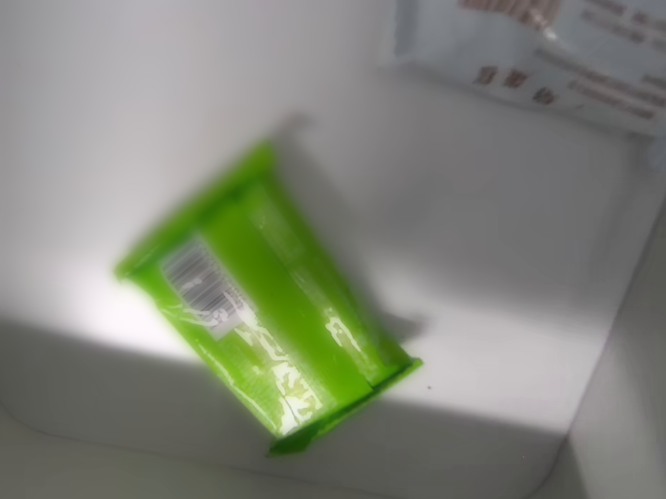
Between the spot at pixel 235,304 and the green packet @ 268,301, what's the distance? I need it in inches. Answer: roughly 0.3 inches
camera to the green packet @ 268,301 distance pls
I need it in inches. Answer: roughly 4.9 inches
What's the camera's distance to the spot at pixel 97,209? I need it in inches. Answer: roughly 5.0 inches
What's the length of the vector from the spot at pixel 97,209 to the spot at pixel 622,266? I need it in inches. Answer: roughly 5.9 inches
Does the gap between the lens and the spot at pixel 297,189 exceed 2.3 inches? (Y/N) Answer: Y
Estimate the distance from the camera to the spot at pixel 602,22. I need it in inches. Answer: roughly 4.4 inches
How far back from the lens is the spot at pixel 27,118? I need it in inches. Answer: roughly 4.7 inches
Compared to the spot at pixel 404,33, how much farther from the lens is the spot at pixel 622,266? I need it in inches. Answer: roughly 1.3 inches
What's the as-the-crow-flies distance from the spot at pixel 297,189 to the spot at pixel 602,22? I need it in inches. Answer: roughly 3.0 inches
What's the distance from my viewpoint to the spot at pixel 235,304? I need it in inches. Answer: roughly 4.9 inches
